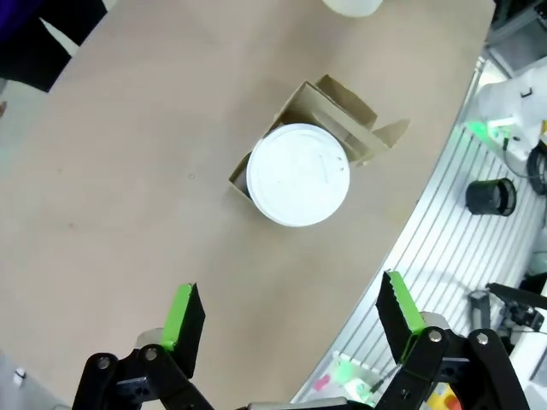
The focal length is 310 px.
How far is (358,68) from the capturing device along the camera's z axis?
45.4cm

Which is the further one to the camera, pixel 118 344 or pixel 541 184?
pixel 541 184

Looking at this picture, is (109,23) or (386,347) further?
(386,347)

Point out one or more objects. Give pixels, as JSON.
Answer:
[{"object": "carrier", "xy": [346, 111]}]

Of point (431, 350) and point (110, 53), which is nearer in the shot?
point (431, 350)

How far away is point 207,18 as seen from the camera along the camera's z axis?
1.400 feet

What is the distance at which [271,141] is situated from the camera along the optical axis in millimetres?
265

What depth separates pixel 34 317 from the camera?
1.305 ft

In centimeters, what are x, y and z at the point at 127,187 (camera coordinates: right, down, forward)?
(-21.3, -3.2, 41.8)

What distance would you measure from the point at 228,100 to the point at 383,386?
0.628m

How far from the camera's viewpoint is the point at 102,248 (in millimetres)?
414

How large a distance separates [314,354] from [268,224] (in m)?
0.218

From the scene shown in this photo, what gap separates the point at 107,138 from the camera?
413mm

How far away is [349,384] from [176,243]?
18.22 inches

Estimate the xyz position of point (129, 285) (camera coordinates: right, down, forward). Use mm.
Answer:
(-215, 114, 419)

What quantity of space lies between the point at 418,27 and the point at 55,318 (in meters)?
0.824

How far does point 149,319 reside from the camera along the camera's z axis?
0.422 metres

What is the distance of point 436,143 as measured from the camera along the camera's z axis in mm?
470
